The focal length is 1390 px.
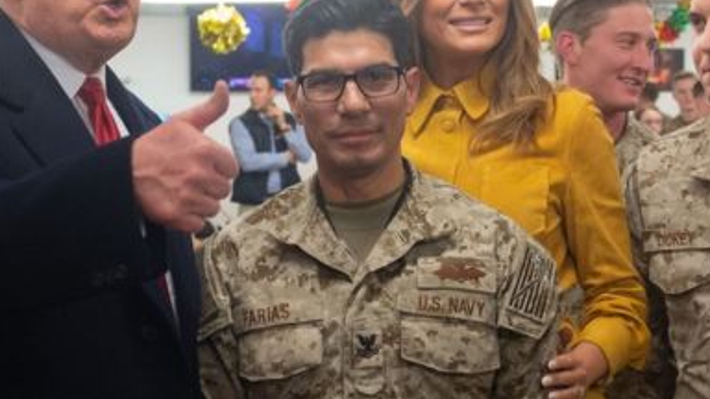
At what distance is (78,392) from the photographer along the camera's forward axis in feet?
6.42

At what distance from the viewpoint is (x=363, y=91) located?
2.34 m

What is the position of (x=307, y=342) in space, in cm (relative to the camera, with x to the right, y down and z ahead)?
(-8, 24, 231)

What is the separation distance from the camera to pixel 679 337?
9.78 feet

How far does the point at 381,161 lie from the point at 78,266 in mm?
892

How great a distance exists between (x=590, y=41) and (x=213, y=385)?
241 centimetres

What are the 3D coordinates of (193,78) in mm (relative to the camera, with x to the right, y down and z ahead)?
(-2046, -1533, 17555)

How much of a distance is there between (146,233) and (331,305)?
30.3 inches

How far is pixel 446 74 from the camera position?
283cm

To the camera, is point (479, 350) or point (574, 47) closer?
point (479, 350)

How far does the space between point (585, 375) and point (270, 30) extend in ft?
47.9

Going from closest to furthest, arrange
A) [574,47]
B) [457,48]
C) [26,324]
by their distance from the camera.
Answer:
[26,324] → [457,48] → [574,47]

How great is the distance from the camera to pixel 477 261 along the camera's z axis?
2350 mm

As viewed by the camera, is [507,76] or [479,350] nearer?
[479,350]

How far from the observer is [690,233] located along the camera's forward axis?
117 inches

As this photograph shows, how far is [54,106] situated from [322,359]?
2.04ft

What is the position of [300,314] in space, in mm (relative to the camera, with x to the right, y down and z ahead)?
(-91, 192, 2322)

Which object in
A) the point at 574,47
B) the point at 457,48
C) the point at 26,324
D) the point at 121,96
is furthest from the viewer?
the point at 574,47

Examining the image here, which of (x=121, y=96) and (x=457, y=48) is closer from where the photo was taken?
(x=121, y=96)

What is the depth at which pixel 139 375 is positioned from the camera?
6.63 feet

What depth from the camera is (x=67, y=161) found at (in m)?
1.57

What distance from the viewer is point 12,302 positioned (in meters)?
1.57

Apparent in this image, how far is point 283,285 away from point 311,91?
0.33 m
